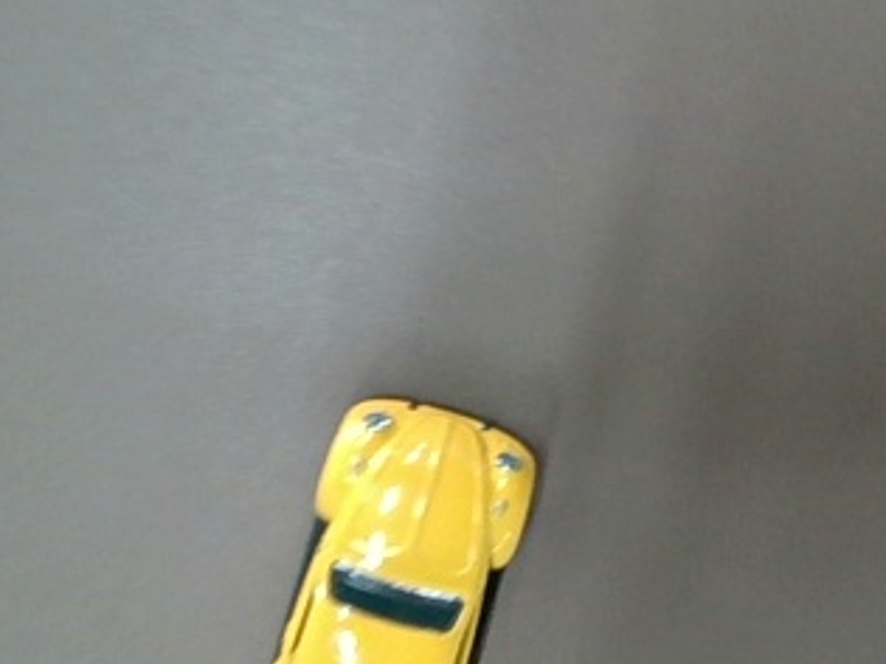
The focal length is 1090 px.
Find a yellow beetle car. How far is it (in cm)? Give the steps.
Location: (426, 488)
Endpoints: (297, 605), (470, 655)
Size in the image = √((470 − 297)² + (655 − 605)²) = 180 px
True size ≈ 3.9 cm
Depth = focal length × true size ÷ size in the image = 1090 × 3.9 ÷ 180 = 23.6 cm
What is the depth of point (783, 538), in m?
0.271
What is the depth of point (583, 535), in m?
0.269
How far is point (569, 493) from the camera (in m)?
0.267
